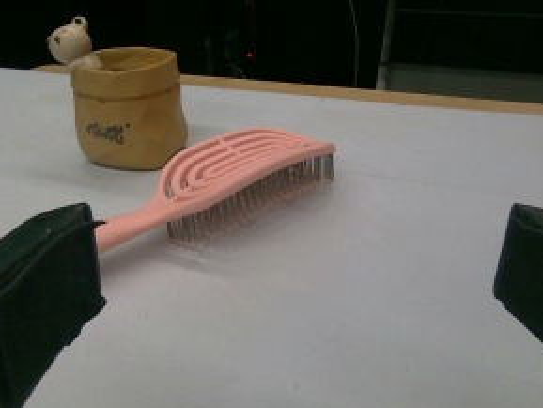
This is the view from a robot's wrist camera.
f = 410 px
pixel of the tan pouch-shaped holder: <128, 106>
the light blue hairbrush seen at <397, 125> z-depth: No light blue hairbrush visible.
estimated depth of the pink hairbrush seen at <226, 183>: 22 centimetres.
